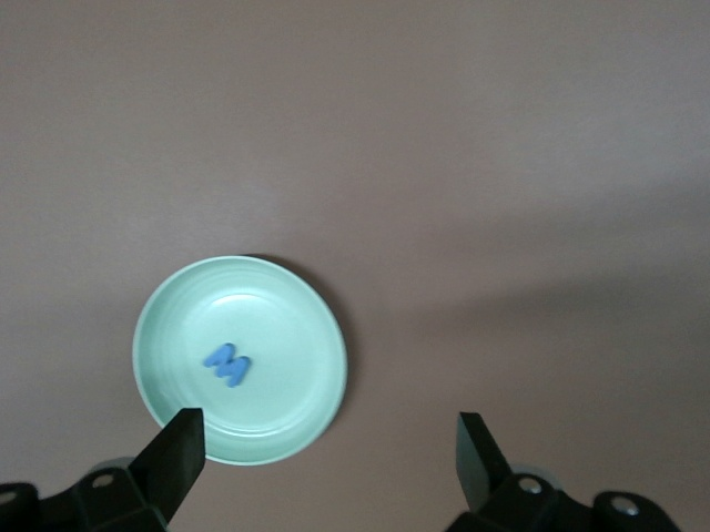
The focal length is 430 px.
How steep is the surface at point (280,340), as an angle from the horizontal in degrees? 1
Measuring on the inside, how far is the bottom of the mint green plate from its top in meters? 0.023
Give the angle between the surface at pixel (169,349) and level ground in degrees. 21
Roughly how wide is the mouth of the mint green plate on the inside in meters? 0.191
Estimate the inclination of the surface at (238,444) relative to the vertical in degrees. 54
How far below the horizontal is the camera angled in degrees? 83
